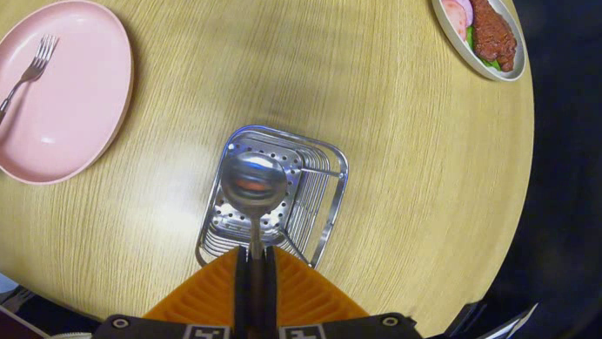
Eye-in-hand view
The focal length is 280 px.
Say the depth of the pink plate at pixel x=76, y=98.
Approx. 0.202 meters.
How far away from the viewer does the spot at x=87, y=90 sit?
Approx. 0.203 meters.
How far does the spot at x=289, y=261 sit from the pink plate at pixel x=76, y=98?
Approx. 0.251 meters.
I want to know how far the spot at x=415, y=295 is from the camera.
Approx. 0.313 meters.
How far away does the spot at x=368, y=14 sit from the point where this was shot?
Approx. 0.274 meters.
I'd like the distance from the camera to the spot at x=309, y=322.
Approx. 0.085 meters.
